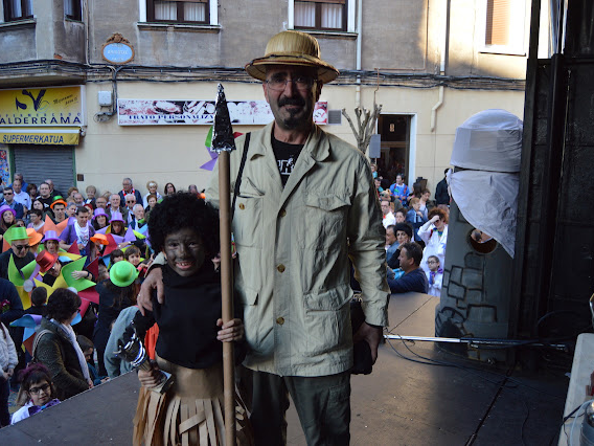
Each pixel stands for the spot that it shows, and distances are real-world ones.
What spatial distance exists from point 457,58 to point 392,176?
3430 millimetres

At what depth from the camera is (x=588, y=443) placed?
1.78m

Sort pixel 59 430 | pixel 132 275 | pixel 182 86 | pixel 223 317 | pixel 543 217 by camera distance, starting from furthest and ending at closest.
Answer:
pixel 182 86
pixel 132 275
pixel 543 217
pixel 59 430
pixel 223 317

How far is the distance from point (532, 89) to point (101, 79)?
11023 mm

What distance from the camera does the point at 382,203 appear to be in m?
9.79

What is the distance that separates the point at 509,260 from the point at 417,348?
1.03 meters

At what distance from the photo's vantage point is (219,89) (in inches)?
88.7

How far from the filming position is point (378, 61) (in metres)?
14.3

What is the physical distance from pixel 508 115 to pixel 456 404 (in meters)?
2.18

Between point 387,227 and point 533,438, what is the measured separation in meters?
5.23

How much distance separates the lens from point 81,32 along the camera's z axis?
1278 cm

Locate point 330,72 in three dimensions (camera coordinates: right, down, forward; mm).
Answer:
(148, -653, 2496)

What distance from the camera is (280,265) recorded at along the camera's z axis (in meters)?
2.31

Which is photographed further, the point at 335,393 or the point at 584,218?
the point at 584,218

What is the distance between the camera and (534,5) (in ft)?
13.4

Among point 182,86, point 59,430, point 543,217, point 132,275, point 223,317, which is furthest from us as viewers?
point 182,86

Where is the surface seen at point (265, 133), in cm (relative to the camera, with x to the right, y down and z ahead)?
(-14, -39, 248)

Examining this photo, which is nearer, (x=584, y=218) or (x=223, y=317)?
(x=223, y=317)

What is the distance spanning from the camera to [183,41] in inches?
521

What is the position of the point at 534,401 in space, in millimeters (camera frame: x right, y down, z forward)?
(1585, 1188, 3825)

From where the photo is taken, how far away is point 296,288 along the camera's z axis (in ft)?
7.58

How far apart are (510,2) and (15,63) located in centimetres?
1220
